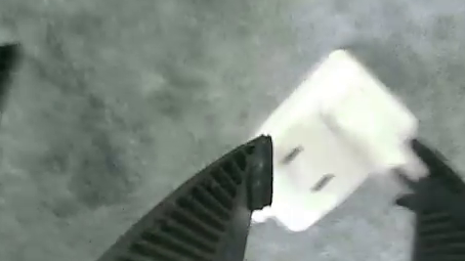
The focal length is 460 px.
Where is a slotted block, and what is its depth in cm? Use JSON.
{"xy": [330, 130], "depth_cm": 15.2}
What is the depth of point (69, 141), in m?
0.157
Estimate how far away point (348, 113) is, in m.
0.150
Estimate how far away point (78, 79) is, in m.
0.154
